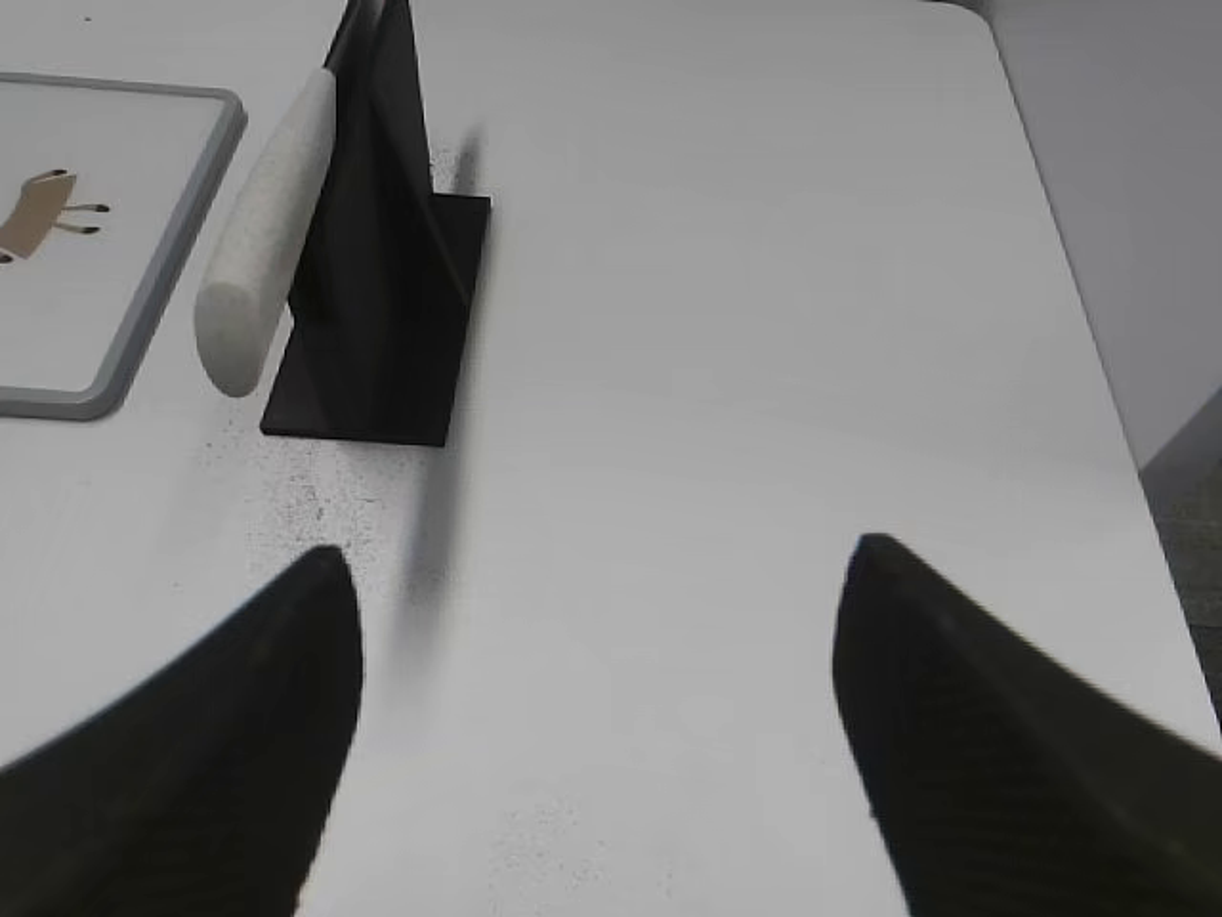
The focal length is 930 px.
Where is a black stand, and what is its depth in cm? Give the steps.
Position in the image: (388, 268)
Edges: (354, 437), (417, 82)
Apparent size = √((417 - 354)² + (437 - 82)²) = 361 px
Actual size ≈ 16.9 cm
Depth = focal length · actual size / apparent size = 930 · 16.9 / 361 = 43.5 cm
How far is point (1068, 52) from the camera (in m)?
0.522
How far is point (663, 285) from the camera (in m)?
0.470
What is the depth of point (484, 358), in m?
0.436
